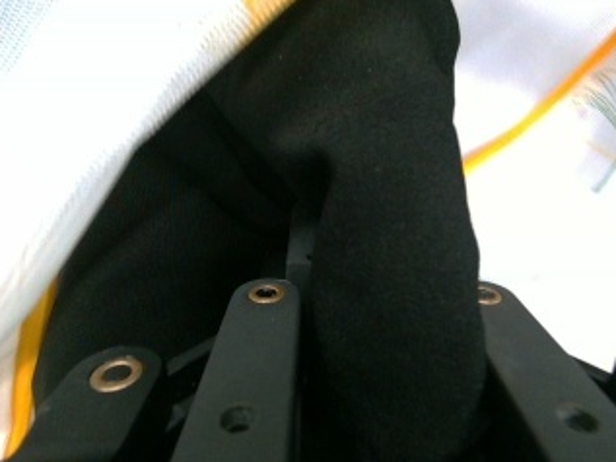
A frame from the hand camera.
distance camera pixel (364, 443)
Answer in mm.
~66 mm

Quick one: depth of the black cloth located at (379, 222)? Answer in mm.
~68 mm

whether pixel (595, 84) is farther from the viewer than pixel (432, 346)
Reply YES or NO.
YES

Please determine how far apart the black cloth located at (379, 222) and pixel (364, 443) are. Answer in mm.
~35 mm

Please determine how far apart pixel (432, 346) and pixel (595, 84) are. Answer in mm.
~199 mm

